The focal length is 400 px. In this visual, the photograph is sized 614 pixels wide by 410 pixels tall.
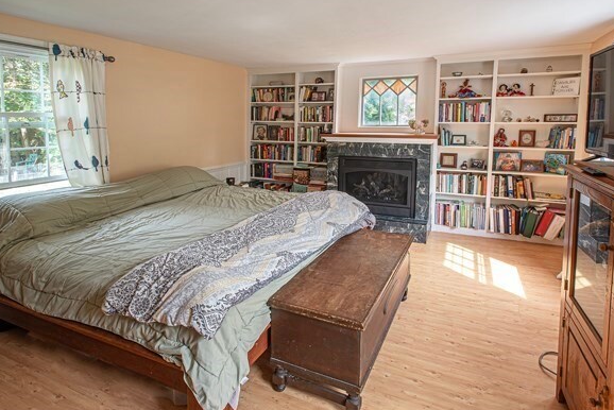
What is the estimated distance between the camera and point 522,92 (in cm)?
450

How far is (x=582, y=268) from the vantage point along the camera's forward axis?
5.41ft

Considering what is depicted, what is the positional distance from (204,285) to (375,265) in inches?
44.5

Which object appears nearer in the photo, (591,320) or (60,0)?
(591,320)

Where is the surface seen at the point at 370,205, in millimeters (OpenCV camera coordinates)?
(795, 7, 5002)

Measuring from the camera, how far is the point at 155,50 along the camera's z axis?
426 centimetres

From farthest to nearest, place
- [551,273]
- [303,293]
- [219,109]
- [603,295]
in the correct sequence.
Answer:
[219,109]
[551,273]
[303,293]
[603,295]

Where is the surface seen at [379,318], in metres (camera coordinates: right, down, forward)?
(0.39, 0.61, 2.15)

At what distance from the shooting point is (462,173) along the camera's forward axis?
487 centimetres

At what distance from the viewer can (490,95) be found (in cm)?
470

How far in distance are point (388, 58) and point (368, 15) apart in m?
1.97

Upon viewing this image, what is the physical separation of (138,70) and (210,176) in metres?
1.29

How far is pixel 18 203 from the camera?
8.94 ft

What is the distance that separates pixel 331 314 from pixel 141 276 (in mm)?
879

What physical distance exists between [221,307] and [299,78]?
450 cm

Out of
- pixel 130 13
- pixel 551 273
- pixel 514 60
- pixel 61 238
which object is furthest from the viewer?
pixel 514 60

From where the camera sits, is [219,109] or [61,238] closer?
[61,238]

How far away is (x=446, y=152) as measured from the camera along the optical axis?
502 cm

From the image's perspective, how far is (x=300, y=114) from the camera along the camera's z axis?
5660 mm

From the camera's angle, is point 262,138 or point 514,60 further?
point 262,138

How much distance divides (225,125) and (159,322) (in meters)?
4.20

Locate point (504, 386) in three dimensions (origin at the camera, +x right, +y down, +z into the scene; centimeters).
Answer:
(102, 94, 204)

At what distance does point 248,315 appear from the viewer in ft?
5.90
